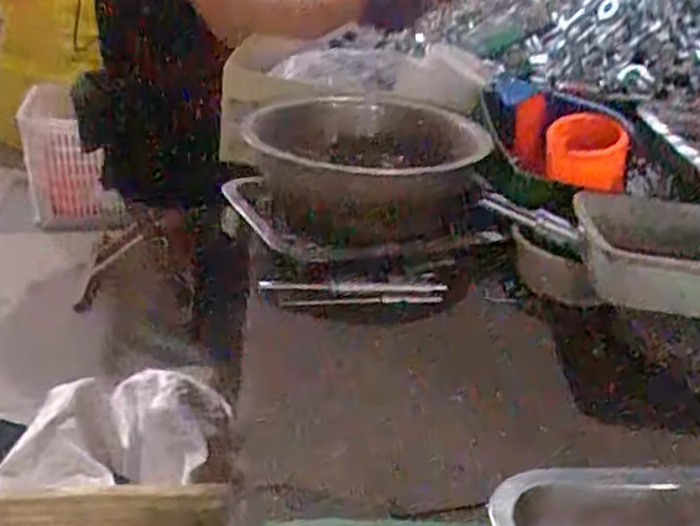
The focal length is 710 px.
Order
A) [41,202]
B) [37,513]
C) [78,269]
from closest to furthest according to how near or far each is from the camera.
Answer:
[37,513] < [78,269] < [41,202]

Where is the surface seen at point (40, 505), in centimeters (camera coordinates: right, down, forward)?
(-34.4, 26.9, 78.7)

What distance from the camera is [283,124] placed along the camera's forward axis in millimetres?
730

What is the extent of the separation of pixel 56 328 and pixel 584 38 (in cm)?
132.1

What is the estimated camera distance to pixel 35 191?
2.034 metres

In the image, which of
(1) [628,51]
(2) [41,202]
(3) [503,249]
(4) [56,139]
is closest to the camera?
(3) [503,249]

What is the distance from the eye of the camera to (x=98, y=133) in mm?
1682

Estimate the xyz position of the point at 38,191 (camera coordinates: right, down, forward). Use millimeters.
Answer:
(-883, -204, 2024)

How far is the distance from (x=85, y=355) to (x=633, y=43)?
135.8cm

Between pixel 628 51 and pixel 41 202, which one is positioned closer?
pixel 628 51

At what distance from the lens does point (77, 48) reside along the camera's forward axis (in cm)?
178.0

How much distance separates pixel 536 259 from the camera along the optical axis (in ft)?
1.970

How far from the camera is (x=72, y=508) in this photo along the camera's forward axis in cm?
78.9

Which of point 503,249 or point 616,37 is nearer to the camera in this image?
point 503,249

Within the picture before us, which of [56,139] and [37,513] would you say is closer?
[37,513]

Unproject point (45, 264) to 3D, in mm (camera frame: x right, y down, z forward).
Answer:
(-709, 3, 1655)

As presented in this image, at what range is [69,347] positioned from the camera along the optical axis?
1.687 meters

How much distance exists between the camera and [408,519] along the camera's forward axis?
0.387 metres

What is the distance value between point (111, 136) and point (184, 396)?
93.1 cm

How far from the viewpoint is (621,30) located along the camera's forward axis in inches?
35.47

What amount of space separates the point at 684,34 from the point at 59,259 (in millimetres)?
1353

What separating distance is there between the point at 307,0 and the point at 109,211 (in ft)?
3.126

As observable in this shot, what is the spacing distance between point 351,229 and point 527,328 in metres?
0.183
